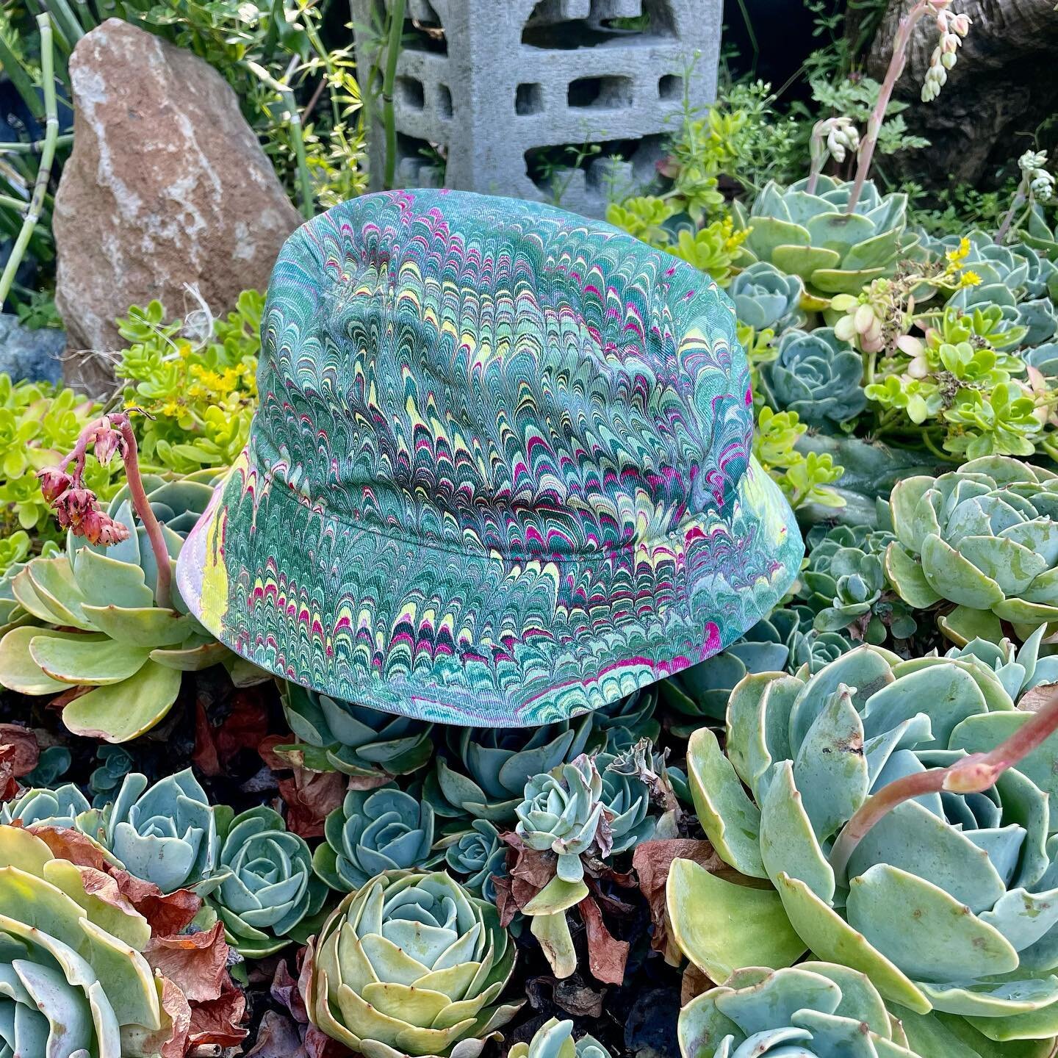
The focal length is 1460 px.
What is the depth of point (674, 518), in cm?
65.9
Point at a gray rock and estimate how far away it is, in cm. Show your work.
Location: (158, 194)
Endpoints: (103, 391), (167, 45)
Apparent span = √((167 − 103)² + (391 − 45)²) = 352 px
True span ≈ 26.7 cm
Distance = focal length × true span ÷ apparent span = 1460 × 26.7 ÷ 352 = 110.7 cm
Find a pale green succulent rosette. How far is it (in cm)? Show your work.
Location: (826, 234)
Endpoints: (735, 223), (915, 242)
Apparent span = √((915 − 735)² + (242 − 223)²) = 181 px
True span ≈ 12.7 cm
Distance = focal length × true span ÷ apparent span = 1460 × 12.7 ÷ 181 = 102.4 cm
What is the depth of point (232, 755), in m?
0.793
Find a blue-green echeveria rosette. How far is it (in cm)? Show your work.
Location: (497, 766)
Endpoints: (425, 798), (591, 726)
Apparent span = √((591 − 425)² + (798 − 726)²) = 181 px
True span ≈ 8.9 cm
Distance = focal length × true span ÷ apparent span = 1460 × 8.9 ÷ 181 = 71.8 cm
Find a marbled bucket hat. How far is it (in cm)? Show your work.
Location: (491, 466)
Endpoints: (220, 487), (749, 457)
Apparent span = √((749 − 220)² + (487 − 457)²) = 530 px
True span ≈ 23.8 cm
Distance = focal length × true span ÷ apparent span = 1460 × 23.8 ÷ 530 = 65.6 cm
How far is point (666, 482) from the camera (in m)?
0.650
